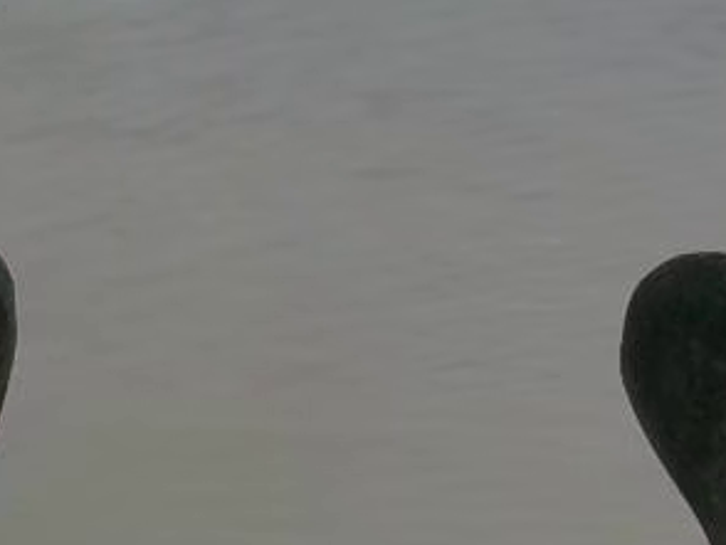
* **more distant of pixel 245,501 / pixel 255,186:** Pixel 245,501.
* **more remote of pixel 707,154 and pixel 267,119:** Pixel 707,154.
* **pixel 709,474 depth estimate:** 94 mm.
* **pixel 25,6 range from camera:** 138 mm.
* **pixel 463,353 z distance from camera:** 199 mm.
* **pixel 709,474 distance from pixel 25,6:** 105 mm.
